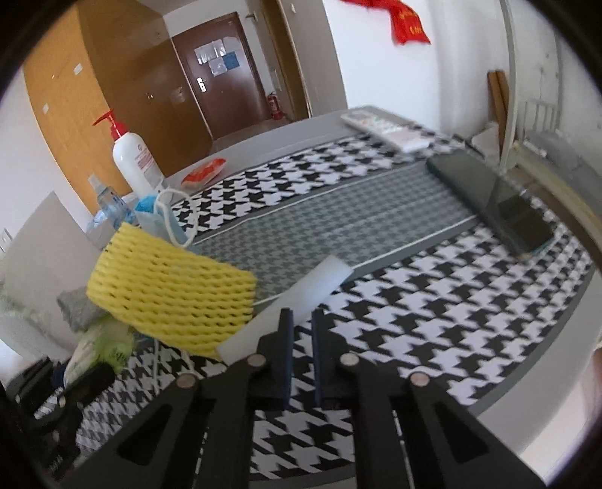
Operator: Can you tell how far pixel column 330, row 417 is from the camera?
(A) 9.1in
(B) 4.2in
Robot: (B) 4.2in
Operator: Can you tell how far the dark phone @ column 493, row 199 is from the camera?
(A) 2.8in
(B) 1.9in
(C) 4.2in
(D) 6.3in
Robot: (D) 6.3in
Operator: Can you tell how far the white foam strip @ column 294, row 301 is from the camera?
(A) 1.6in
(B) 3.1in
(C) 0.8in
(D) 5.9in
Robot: (D) 5.9in
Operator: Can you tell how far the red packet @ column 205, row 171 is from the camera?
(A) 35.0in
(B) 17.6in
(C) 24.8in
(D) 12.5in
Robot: (D) 12.5in
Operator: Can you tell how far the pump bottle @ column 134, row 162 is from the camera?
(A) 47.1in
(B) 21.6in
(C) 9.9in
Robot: (C) 9.9in
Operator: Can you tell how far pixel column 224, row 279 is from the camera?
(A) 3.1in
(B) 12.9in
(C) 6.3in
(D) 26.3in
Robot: (C) 6.3in
